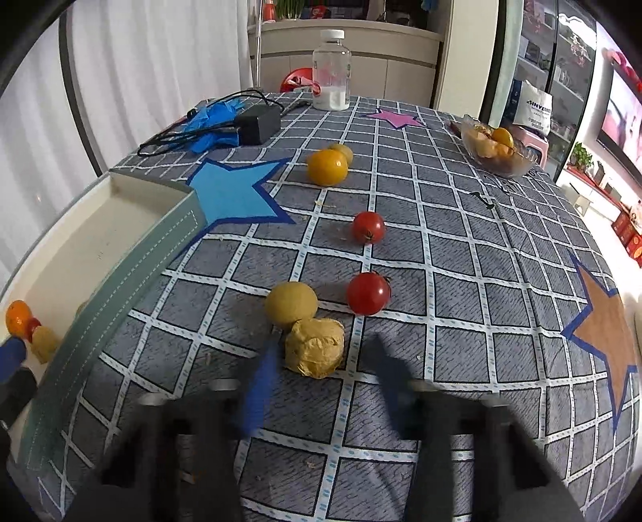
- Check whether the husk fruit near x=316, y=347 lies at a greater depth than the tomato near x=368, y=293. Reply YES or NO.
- NO
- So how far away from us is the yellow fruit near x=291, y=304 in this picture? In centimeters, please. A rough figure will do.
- 12 centimeters
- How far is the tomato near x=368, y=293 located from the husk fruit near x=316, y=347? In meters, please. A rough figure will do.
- 0.04 meters
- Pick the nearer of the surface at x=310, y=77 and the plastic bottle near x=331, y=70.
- The plastic bottle near x=331, y=70
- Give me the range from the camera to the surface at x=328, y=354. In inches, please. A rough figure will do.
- 4 inches
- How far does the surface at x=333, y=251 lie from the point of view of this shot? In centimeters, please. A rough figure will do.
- 16 centimeters
